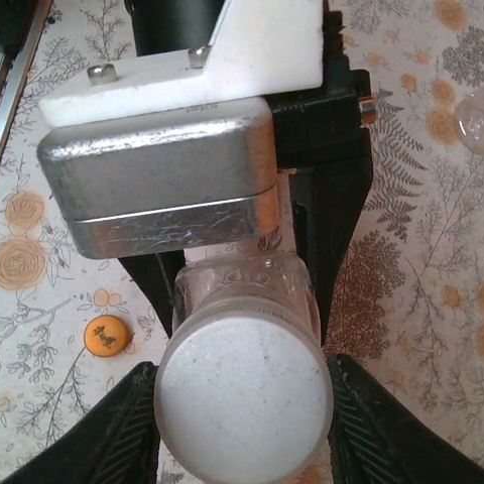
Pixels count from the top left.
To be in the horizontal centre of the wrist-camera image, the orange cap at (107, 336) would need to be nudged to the right.
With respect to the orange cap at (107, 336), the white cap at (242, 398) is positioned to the right in the frame.
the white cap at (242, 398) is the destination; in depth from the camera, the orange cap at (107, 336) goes closer
